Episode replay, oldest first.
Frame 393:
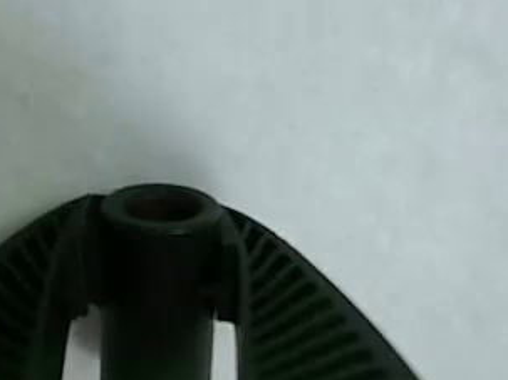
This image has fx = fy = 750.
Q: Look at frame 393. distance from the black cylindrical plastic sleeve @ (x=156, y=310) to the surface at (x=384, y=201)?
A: 43 millimeters.
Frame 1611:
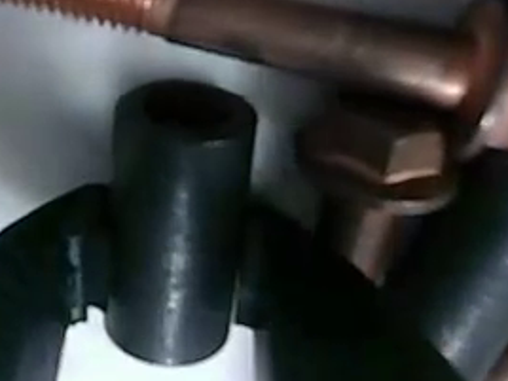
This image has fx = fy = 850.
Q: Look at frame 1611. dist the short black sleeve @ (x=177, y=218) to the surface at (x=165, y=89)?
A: 16 millimeters.
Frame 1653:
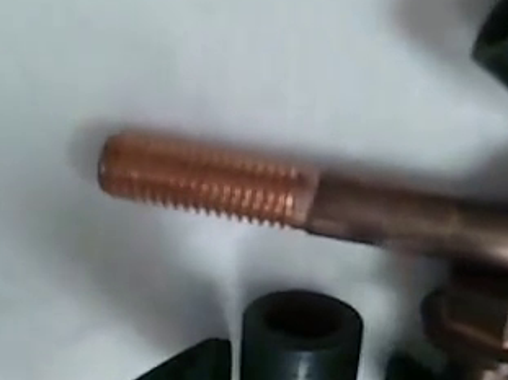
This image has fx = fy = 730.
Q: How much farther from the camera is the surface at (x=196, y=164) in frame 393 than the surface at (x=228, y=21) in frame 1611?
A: 37 millimeters.
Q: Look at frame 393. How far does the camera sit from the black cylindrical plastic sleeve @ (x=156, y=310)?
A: 120 millimeters.
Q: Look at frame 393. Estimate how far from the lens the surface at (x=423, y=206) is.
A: 134 millimeters.
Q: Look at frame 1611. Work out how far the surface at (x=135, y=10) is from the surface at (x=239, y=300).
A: 42 millimeters.
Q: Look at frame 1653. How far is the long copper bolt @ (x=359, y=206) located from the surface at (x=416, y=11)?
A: 24 millimeters.
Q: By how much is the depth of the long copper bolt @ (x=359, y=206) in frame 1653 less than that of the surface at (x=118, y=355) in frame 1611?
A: 34 millimeters.
